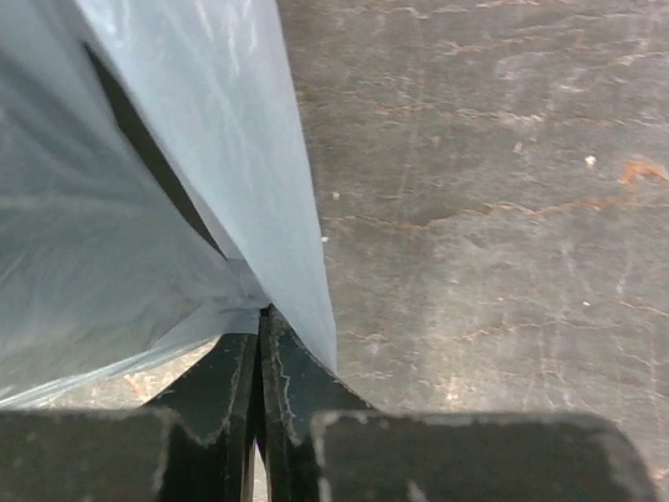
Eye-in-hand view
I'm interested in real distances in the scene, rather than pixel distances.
The vector from the spot at pixel x=576, y=320 to the spot at pixel x=442, y=405 has a length of 7.5 centimeters.
The camera's distance to the spot at pixel x=242, y=412 comes out to 7.9 centimeters.
Between the spot at pixel x=45, y=352 and the spot at pixel x=442, y=405, the nearer to the camera turns out to be the spot at pixel x=45, y=352.
The distance from the spot at pixel x=45, y=352 to the spot at pixel x=652, y=247 is 26.9 centimeters.
Straight-line distance, the spot at pixel x=242, y=412 to the spot at pixel x=45, y=201: 14.8 centimeters.
Of the spot at pixel x=576, y=320 and the spot at pixel x=45, y=201, nearest the camera position is the spot at pixel x=45, y=201.
The image puts the spot at pixel x=79, y=154 at a depth of 18.4 centimeters.
The distance between the lens and the spot at pixel x=652, y=247 is 26.8 centimeters.
